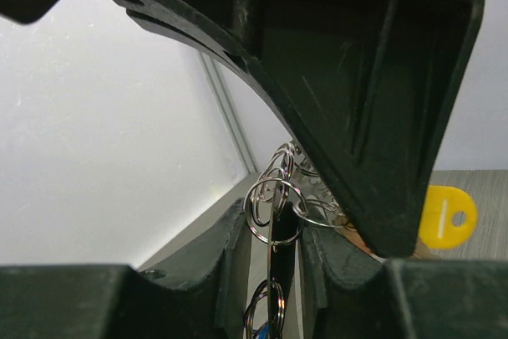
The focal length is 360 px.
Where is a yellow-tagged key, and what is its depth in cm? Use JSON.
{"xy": [448, 200], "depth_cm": 12.0}
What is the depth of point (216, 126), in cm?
94.9
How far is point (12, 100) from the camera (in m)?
0.611
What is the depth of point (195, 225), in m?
0.829
